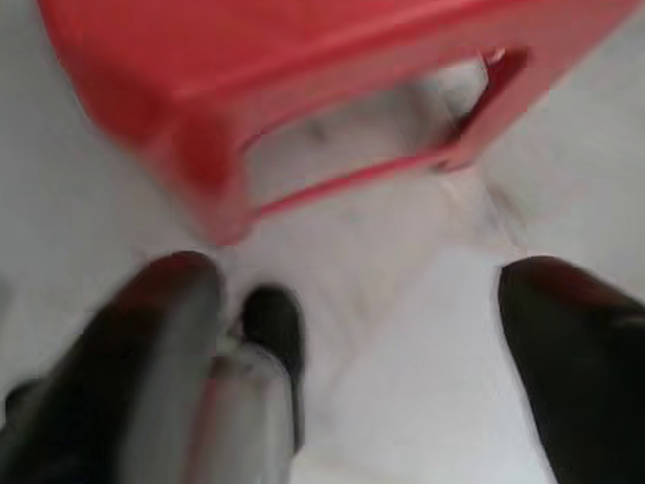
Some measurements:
Estimate the camera's range to the spot at (483, 10).
Options: 5 inches | 8 inches
=> 8 inches
Let me check the distance from the spot at (351, 76) to the spot at (389, 297).
Options: 29 inches | 49 inches | 18 inches | 10 inches
=> 18 inches
If you stretched a string from the spot at (337, 142) straight to the spot at (483, 10), how long would it be?
Options: 11 inches | 17 inches
=> 17 inches
How far does the camera sit from the spot at (29, 334)?
Options: 24 inches | 5 inches | 11 inches
=> 24 inches
Let me know the depth of the spot at (310, 132).
Options: 9 inches | 24 inches | 12 inches | 17 inches
=> 24 inches
What's the distance to the spot at (351, 76) from the camera position?
Options: 9 inches | 1 inch | 4 inches | 2 inches
=> 9 inches
Say the depth of the spot at (316, 218).
Options: 39 inches | 25 inches
=> 25 inches
